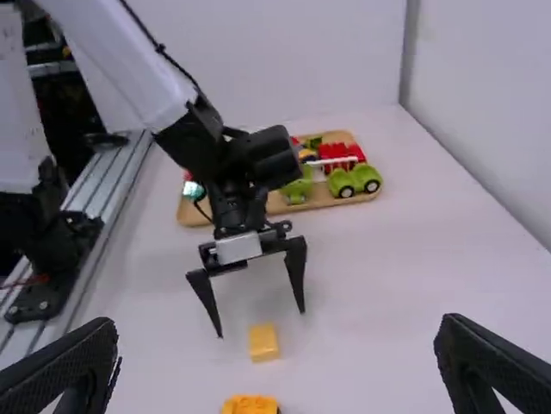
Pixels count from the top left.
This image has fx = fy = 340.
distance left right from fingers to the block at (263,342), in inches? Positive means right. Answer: -0.7
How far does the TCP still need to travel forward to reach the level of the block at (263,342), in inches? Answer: 8.6
